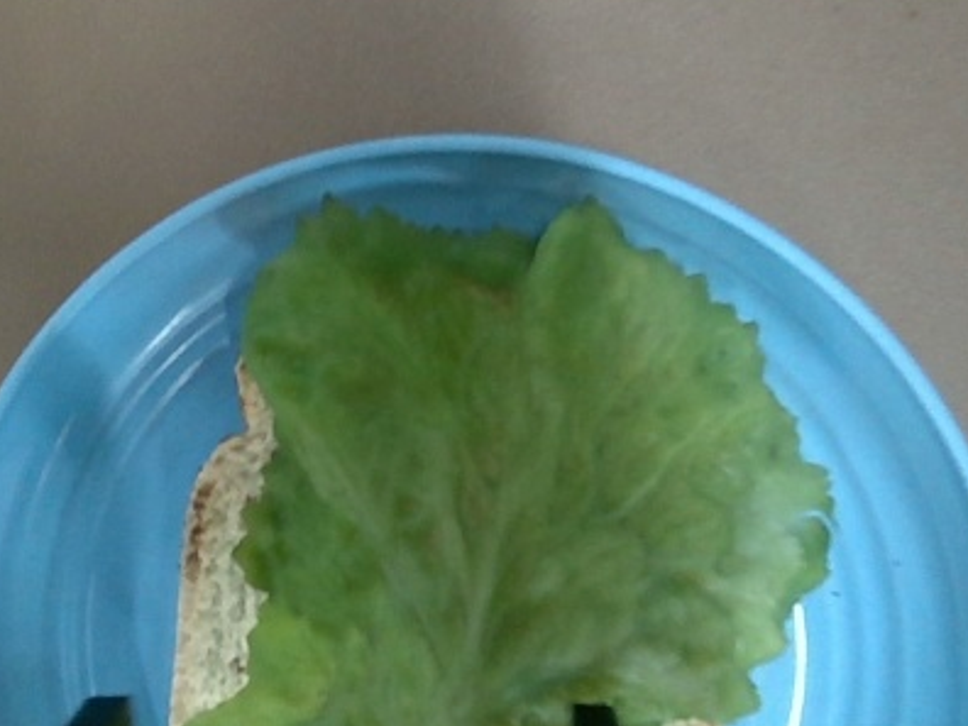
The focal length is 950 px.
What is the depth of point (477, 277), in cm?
15.5
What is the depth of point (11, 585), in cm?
17.6
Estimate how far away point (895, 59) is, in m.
0.178
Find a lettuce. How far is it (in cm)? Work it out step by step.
Location: (541, 502)
Endpoints: (240, 559), (777, 651)
Apparent size = sqrt((777 - 240)^2 + (651 - 559)^2) = 545 px
Actual size: about 9.0 cm
Distance = focal length * actual size / apparent size = 950 * 9.0 / 545 = 15.7 cm
